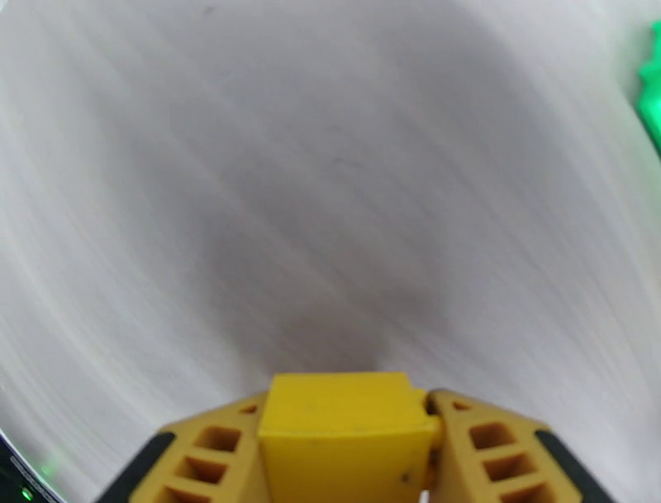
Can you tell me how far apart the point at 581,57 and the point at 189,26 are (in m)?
0.191

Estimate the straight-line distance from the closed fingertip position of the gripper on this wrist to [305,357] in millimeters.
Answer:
31

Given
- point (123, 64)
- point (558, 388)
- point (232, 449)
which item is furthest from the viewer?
point (558, 388)

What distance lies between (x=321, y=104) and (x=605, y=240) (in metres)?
0.146

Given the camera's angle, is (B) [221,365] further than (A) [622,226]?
No

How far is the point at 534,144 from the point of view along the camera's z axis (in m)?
0.125

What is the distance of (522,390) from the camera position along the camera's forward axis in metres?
0.129

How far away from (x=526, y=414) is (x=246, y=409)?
13.0 cm

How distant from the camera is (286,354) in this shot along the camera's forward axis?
0.374 feet

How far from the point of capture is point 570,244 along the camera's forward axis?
130 mm

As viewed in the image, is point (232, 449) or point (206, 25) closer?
point (232, 449)

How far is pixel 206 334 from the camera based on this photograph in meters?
0.110

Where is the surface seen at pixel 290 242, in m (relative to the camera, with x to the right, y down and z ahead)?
(-0.018, 0.001, 0.113)

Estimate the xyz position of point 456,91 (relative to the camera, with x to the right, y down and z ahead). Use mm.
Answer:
(43, -58, 119)

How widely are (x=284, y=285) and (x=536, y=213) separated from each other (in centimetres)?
10.3

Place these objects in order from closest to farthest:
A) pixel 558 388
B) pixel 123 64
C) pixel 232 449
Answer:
pixel 232 449, pixel 123 64, pixel 558 388

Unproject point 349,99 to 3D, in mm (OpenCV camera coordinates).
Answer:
(1, -49, 114)

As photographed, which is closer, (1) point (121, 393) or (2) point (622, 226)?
(1) point (121, 393)

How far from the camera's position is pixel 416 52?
117 millimetres

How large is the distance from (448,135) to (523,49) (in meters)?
0.067

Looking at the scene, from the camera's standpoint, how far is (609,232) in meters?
0.134

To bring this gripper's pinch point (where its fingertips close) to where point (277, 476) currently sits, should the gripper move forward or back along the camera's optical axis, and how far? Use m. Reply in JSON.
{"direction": "back", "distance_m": 0.031}

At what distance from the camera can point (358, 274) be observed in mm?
117

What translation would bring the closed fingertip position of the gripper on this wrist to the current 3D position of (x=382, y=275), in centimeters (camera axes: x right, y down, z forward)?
(1.0, -3.7, 2.8)

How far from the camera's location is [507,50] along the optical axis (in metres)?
0.123

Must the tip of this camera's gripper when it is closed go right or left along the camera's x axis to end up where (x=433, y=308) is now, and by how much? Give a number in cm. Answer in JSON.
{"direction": "right", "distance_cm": 2.9}

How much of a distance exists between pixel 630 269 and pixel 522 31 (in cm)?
13.8
